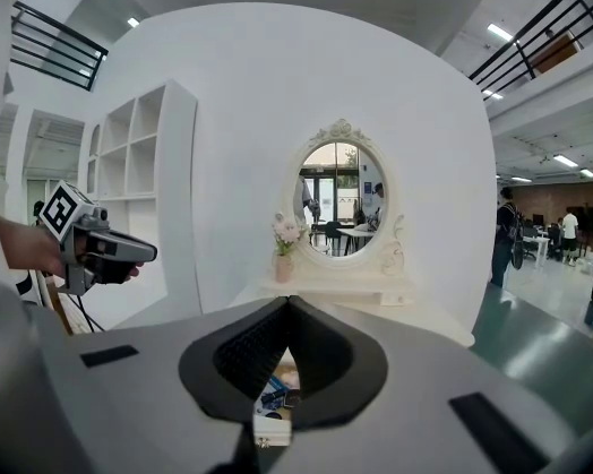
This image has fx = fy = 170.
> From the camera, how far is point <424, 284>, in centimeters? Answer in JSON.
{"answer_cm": 77.1}
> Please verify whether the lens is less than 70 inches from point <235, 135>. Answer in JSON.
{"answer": true}
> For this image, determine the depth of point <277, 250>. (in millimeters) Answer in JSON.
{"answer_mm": 773}
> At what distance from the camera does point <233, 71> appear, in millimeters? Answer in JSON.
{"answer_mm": 703}
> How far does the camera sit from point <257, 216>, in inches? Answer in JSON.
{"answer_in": 33.4}
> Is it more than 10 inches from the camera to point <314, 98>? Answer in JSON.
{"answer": true}
